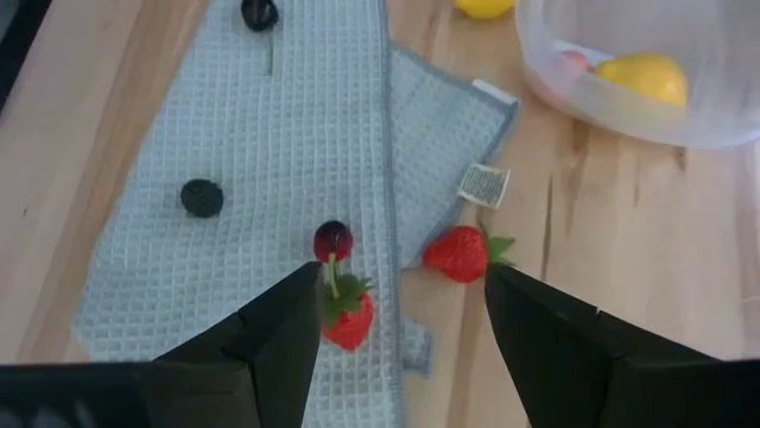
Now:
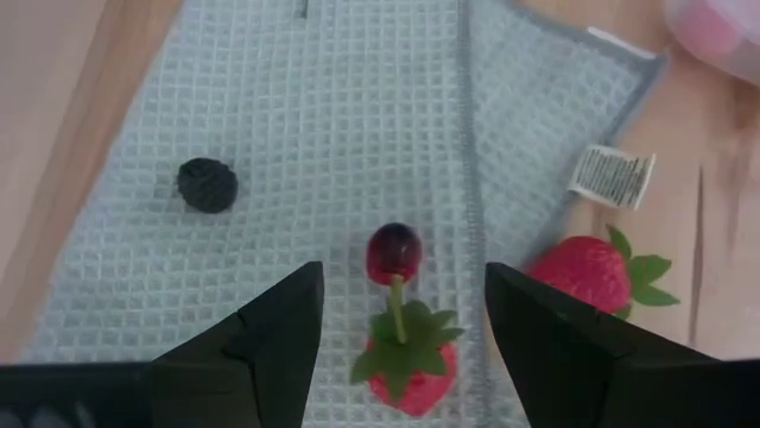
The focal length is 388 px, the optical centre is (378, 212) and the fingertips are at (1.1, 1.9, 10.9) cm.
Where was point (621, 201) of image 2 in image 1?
[490, 202]
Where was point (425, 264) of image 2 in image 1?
[356, 249]
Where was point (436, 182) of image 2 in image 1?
[364, 193]
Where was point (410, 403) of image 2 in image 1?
[342, 338]
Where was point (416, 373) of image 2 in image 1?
[342, 314]
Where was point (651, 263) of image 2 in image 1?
[501, 241]
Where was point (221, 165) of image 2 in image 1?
[211, 184]
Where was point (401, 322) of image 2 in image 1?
[334, 284]
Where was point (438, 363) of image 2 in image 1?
[359, 309]
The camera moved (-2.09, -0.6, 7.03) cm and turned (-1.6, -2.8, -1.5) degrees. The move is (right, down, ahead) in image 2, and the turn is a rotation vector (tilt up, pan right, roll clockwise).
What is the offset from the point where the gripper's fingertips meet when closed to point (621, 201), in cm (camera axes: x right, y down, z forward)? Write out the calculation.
Match in image 1: (490, 202)
Lens distortion: small
Without the rotation = (490, 202) rotated by (1.6, 2.8, 1.5) degrees = (511, 194)
Shift in x = 511 - 621 = -110 px
Pixels from centre = 511 - 378 = 133 px
Depth = (focal length · move right - pixels from centre · move ahead) / shift = (388 · (-2.09) - 133 · 7.03) / (-110) = (-810.92 - 934.99) / (-110) = -1745.91 / (-110) = 15.9 cm
Right of the camera ≈ 10.1 cm
Down from the camera ≈ -0.5 cm
Offset = (right, down, depth) - fingertips = (10.1, -0.5, 15.9) - (1.1, 1.9, 10.9) = (9.0, -2.4, 5.0) cm
If I closed now, would that point be between the fingertips? no
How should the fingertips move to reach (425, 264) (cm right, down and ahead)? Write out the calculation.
Match in image 1: (356, 249)
Lens distortion: small
Without the rotation = (356, 249) rotated by (1.6, 2.8, 1.5) degrees = (374, 238)
Shift in x = 374 - 425 = -51 px
Pixels from centre = 374 - 378 = -4 px
Depth = (focal length · move right - pixels from centre · move ahead) / shift = (388 · (-2.09) - (-4) · 7.03) / (-51) = (-810.92 - (-28.12)) / (-51) = -782.8 / (-51) = 15.3 cm
Right of the camera = (x - centre x) · depth / focal length = (425 - 378) · 15.3 / 388 = 1.9 cm
Down from the camera = (y - centre y) · depth / focal length = (264 - 212) · 15.3 / 388 = 2.1 cm
Offset = (right, down, depth) - fingertips = (1.9, 2.1, 15.3) - (1.1, 1.9, 10.9) = (0.8, 0.2, 4.4) cm
If I closed now, would that point be between the fingertips? no
